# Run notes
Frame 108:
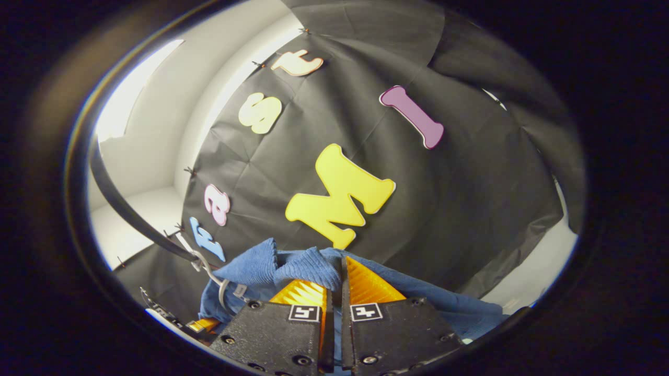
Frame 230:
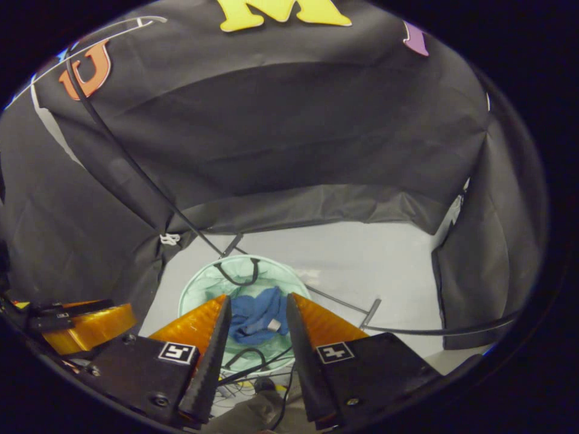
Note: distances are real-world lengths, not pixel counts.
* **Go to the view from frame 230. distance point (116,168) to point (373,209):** 133 cm
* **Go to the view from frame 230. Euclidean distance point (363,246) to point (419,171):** 53 cm
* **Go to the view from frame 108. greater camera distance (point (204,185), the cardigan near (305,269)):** point (204,185)
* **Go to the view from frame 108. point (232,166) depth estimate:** 69 cm
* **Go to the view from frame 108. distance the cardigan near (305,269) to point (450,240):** 68 cm
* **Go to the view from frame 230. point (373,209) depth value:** 100 cm
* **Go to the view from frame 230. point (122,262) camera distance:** 82 cm
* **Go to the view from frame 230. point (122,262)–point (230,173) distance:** 92 cm
